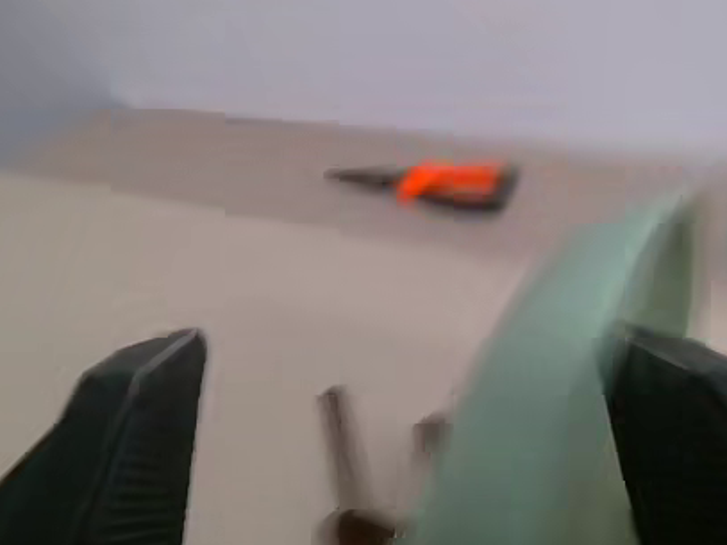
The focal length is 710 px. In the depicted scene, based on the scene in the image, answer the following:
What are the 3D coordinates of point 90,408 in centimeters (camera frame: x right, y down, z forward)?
(-2.8, 1.4, 7.1)

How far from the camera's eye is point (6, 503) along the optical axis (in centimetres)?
6.0

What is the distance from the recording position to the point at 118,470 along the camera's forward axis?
0.065 meters

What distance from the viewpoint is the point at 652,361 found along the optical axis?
8.6 cm

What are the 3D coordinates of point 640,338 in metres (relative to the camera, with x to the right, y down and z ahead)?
(0.035, 0.008, 0.090)

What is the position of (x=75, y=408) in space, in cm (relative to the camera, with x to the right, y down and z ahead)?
(-3.0, 1.4, 7.1)

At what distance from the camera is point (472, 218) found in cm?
52.1

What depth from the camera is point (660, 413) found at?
0.083 m

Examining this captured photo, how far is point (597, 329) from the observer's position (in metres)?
0.096

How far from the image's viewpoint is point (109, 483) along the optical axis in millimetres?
62

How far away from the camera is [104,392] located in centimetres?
7.3

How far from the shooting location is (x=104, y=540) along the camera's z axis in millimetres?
60
